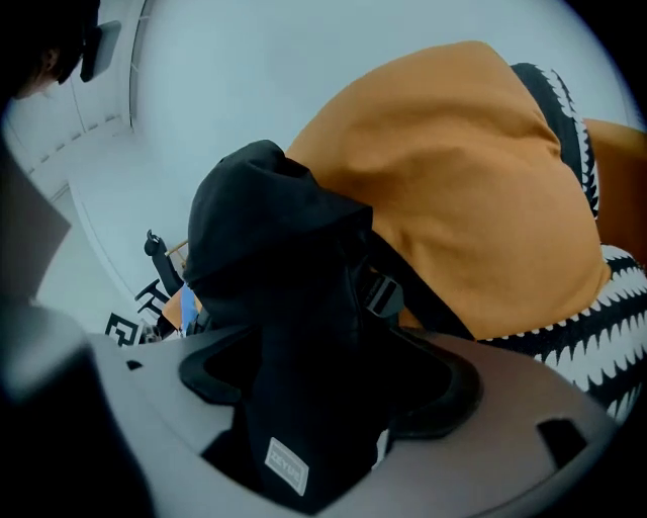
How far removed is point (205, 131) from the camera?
19.56 inches

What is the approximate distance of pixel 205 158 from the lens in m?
0.615

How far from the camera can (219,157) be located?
58.4 cm
